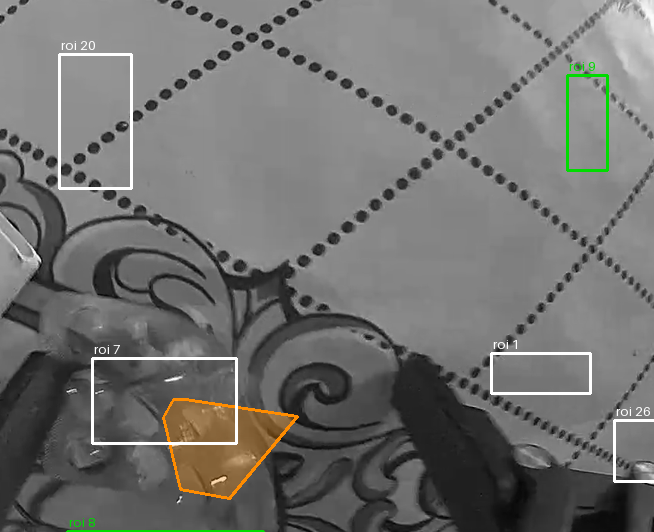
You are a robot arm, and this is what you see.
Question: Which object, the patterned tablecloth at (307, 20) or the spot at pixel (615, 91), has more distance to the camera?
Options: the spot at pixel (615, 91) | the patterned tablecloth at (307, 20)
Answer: the spot at pixel (615, 91)

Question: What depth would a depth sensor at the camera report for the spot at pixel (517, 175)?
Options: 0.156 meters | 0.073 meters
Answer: 0.156 meters

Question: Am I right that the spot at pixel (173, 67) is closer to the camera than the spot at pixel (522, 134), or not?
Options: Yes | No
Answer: Yes

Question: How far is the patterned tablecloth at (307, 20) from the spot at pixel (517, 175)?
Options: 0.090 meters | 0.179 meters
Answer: 0.090 meters

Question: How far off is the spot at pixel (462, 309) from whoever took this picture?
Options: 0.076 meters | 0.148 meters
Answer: 0.148 meters

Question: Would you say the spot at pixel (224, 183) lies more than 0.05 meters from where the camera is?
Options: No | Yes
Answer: Yes

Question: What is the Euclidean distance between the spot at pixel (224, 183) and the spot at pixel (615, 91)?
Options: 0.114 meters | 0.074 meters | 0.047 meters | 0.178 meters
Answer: 0.178 meters

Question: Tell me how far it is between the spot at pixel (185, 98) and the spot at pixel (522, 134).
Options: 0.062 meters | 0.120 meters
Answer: 0.120 meters

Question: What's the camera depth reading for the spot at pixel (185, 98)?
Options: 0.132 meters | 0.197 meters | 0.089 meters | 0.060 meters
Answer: 0.132 meters

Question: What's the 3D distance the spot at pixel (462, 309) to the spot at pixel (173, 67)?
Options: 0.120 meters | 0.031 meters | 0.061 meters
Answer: 0.120 meters

